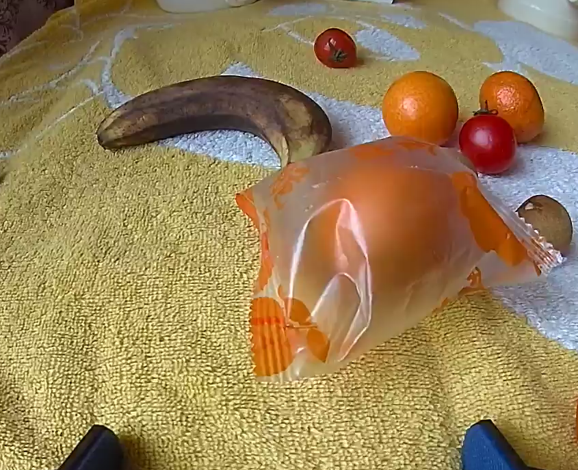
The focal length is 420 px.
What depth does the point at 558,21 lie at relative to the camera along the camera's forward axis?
1.282 ft

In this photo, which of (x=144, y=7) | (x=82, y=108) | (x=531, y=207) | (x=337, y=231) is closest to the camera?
(x=337, y=231)

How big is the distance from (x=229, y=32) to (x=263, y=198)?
0.250m

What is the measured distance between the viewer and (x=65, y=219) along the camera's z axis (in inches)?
6.79

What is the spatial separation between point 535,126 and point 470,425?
16.9 cm

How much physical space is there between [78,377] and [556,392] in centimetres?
15.3

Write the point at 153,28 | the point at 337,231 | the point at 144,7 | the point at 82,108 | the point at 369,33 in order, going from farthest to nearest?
the point at 144,7 → the point at 153,28 → the point at 369,33 → the point at 82,108 → the point at 337,231

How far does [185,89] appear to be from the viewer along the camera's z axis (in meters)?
0.202

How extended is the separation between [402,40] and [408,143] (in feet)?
0.736

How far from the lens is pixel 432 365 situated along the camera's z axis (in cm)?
11.8

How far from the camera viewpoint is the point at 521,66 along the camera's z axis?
0.975 ft

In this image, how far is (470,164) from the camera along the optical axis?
0.611 ft

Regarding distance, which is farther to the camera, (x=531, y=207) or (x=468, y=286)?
(x=531, y=207)

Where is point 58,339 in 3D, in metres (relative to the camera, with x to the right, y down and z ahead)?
(-0.078, 0.032, 0.124)

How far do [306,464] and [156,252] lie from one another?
0.309ft

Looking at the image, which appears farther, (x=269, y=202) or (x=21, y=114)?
(x=21, y=114)

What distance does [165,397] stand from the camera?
0.111m

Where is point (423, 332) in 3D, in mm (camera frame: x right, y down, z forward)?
(43, 30, 126)

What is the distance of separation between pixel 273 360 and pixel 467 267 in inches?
2.26

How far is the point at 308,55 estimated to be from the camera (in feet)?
0.943

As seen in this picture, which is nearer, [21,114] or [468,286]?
[468,286]

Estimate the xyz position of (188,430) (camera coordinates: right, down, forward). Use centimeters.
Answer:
(-2.8, 5.3, 10.4)

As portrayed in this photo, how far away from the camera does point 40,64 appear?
314 mm
